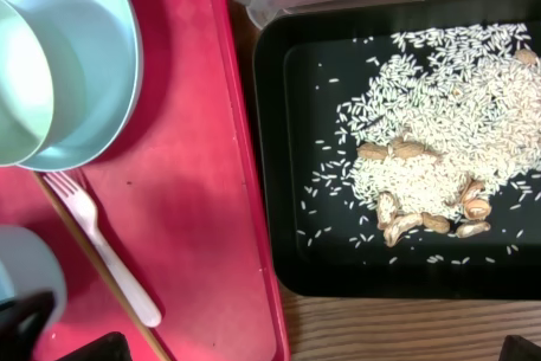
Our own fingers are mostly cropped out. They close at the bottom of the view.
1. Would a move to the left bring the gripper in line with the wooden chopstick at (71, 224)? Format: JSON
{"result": true}
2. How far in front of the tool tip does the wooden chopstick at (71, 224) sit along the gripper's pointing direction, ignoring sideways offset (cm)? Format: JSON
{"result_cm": 22.6}
